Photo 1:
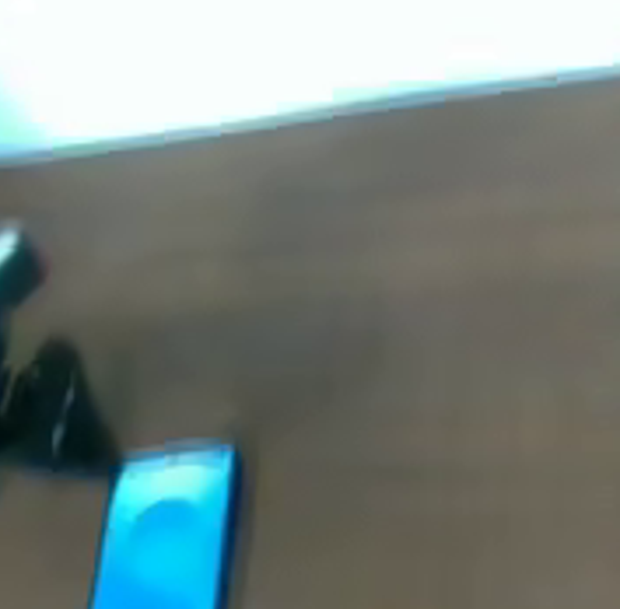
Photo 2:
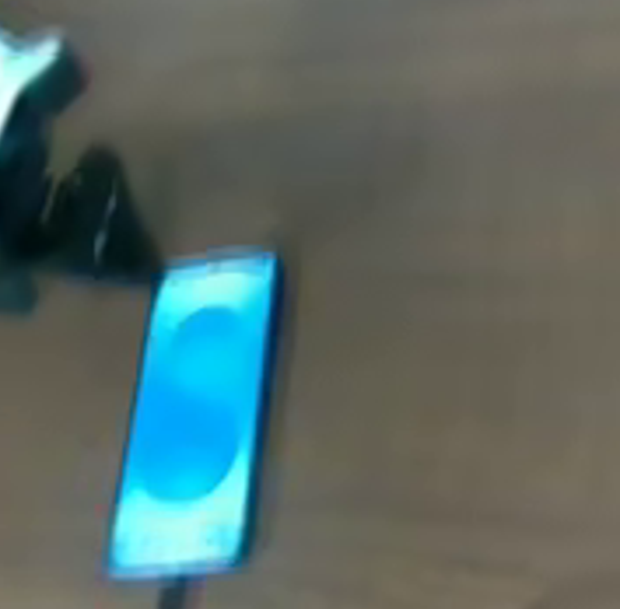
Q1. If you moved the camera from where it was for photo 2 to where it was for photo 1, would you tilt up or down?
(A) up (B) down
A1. A

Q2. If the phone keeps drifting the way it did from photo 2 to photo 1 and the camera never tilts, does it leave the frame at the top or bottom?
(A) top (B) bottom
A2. B

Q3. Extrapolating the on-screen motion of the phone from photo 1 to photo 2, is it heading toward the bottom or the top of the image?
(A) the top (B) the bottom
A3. A

